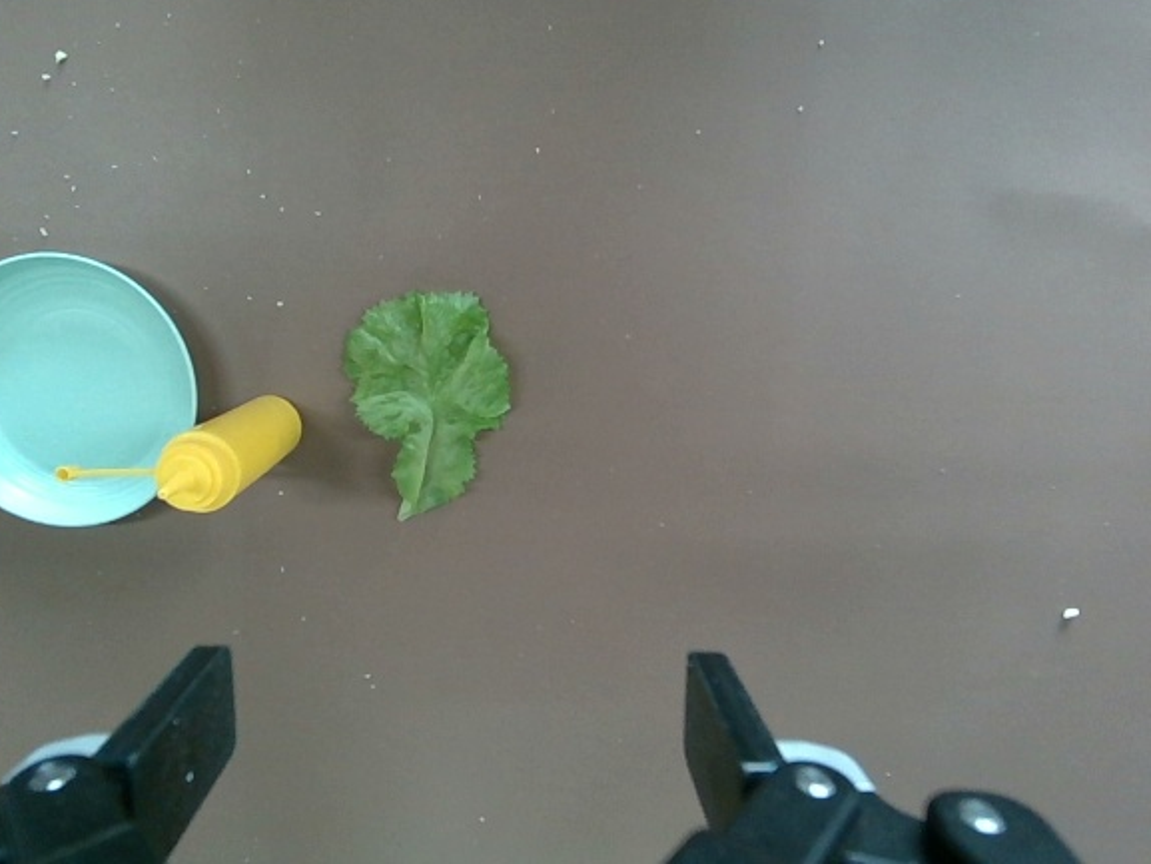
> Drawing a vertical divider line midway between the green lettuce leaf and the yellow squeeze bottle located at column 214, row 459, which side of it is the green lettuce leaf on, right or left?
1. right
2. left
1
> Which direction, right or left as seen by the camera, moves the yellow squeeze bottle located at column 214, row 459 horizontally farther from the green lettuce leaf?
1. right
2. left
2
